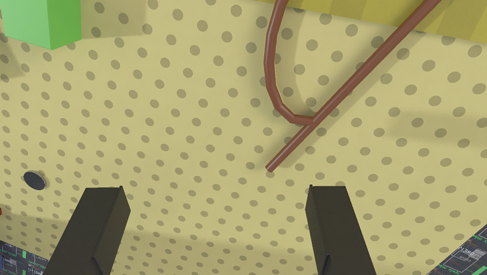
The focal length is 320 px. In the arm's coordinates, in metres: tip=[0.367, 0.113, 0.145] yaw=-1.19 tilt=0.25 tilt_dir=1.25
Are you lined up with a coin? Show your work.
Coin: pixel (35, 180)
Spot straight below the gripper: (245, 125)
Offset right in the picture ≈ -0.169 m
Offset up in the picture ≈ -0.064 m
Picture right, in the arm's axes = (cos(yaw), sin(yaw)) = (cos(-1.19), sin(-1.19)) = (0.372, -0.928)
Picture up, in the arm's axes = (-sin(yaw), cos(yaw)) = (0.928, 0.372)
Move = offset right × picture right + offset up × picture up = -0.169 × (0.372, -0.928) + (-0.064) × (0.928, 0.372) = (-0.122, 0.133) m
Goal = tip + move = (0.367, 0.113) + (-0.122, 0.133) = (0.245, 0.246) m
Distance to move = √((-0.122)² + 0.133²) = 0.180 m
Lined up (within 0.02 m)? 0.180 ≥ 0.02, so no
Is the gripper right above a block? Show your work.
Block: pixel (42, 22)
Spot straight below the gripper: (245, 125)
Offset right in the picture ≈ -0.099 m
Offset up in the picture ≈ 0.062 m
Picture right, in the arm's axes = (cos(yaw), sin(yaw)) = (cos(-1.19), sin(-1.19)) = (0.372, -0.928)
Picture up, in the arm's axes = (-sin(yaw), cos(yaw)) = (0.928, 0.372)
Move = offset right × picture right + offset up × picture up = -0.099 × (0.372, -0.928) + 0.062 × (0.928, 0.372) = (0.021, 0.115) m
Goal = tip + move = (0.367, 0.113) + (0.021, 0.115) = (0.388, 0.228) m
Distance to move = √(0.021² + 0.115²) = 0.117 m
Lined up (within 0.02 m)? 0.117 ≥ 0.02, so no
